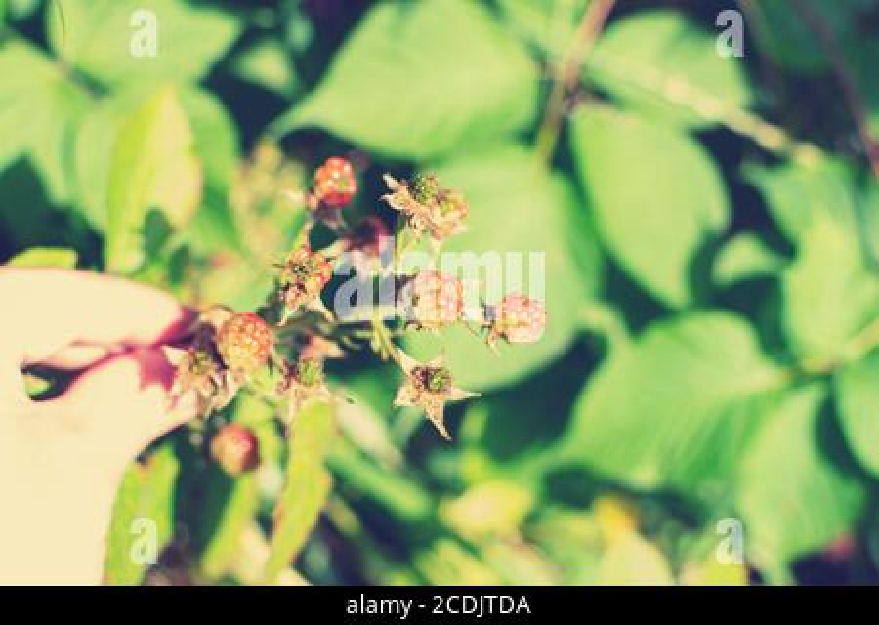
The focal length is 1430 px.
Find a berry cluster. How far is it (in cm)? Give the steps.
Location: (329, 336)
Edge pixels: (176, 395), (465, 215)
Span in the image = √((465 − 176)² + (395 − 215)²) = 340 px
Actual span ≈ 6.6 cm
Depth = focal length × actual span ÷ span in the image = 1430 × 6.6 ÷ 340 = 27.8 cm
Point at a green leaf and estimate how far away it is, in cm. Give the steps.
Location: (516, 239)
Edge pixels: (504, 383), (518, 147)
Span in the image = √((518 − 504)² + (383 − 147)²) = 236 px
Actual span ≈ 6.5 cm
Depth = focal length × actual span ÷ span in the image = 1430 × 6.5 ÷ 236 = 39.4 cm
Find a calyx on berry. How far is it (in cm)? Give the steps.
Location: (430, 391)
Edge pixels: (399, 352), (450, 440)
Span in the image = √((450 − 399)² + (440 − 352)²) = 102 px
Actual span ≈ 2.0 cm
Depth = focal length × actual span ÷ span in the image = 1430 × 2.0 ÷ 102 = 28.0 cm
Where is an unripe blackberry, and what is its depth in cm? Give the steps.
Location: (245, 342)
Edge pixels: (241, 372), (249, 313)
Span in the image = √((249 − 241)² + (372 − 313)²) = 60 px
Actual span ≈ 1.1 cm
Depth = focal length × actual span ÷ span in the image = 1430 × 1.1 ÷ 60 = 26.2 cm
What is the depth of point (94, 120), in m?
0.37
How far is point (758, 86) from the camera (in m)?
0.42
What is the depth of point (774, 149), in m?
0.42
